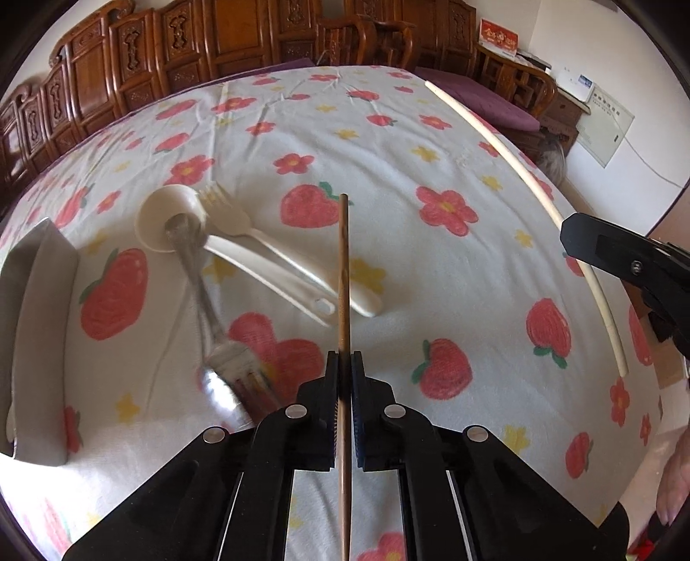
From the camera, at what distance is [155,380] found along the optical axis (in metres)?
0.12

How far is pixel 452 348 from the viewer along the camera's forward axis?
0.14 meters

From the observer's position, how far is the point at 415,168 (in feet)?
0.72

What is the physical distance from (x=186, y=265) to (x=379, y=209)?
0.14m

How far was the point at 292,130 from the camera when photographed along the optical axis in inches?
9.64

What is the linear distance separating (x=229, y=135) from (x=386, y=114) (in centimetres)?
19.5

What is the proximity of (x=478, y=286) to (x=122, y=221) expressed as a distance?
1.000 feet

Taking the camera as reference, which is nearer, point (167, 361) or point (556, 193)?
point (167, 361)

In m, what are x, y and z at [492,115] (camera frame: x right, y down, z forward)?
(0.478, -0.575, 0.613)

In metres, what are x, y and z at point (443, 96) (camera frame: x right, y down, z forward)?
(0.056, -0.113, 0.112)

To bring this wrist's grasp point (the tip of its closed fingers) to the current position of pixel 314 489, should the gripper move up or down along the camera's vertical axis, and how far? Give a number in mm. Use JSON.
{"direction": "down", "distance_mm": 59}

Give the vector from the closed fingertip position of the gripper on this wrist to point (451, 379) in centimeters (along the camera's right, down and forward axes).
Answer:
(5.9, 1.2, 0.2)

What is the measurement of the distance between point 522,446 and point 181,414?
195 mm

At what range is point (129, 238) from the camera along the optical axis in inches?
6.59

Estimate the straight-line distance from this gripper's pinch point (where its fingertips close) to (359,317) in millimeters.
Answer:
29

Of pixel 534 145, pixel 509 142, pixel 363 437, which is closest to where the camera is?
pixel 363 437

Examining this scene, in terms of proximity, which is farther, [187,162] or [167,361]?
[187,162]

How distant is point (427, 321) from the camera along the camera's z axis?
0.15m

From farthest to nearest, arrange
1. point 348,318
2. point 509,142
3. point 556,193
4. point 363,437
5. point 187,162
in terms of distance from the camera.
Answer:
point 509,142 → point 556,193 → point 187,162 → point 348,318 → point 363,437

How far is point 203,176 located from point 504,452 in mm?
277

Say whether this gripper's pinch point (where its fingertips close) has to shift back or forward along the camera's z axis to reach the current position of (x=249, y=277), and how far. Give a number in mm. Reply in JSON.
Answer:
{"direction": "forward", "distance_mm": 25}

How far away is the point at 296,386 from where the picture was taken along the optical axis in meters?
0.13

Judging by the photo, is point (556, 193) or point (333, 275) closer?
point (333, 275)

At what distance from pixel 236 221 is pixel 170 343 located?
0.311 feet

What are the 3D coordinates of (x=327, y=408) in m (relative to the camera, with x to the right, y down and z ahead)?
(-0.006, 0.038, 0.083)

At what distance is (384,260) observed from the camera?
166 millimetres

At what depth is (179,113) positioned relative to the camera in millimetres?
294
